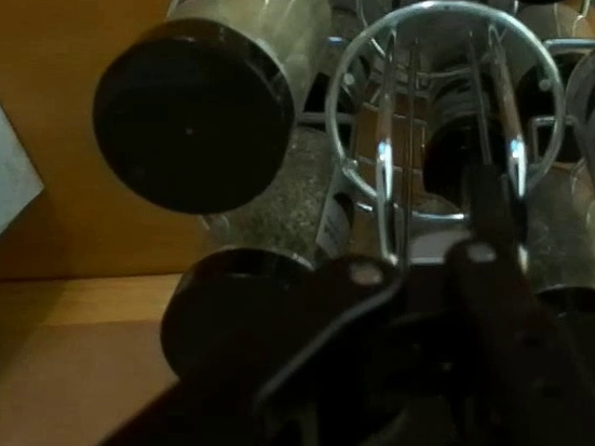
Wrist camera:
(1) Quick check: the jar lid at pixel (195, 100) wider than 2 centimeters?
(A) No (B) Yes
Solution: B
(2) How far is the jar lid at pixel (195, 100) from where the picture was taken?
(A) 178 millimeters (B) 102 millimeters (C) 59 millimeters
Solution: A
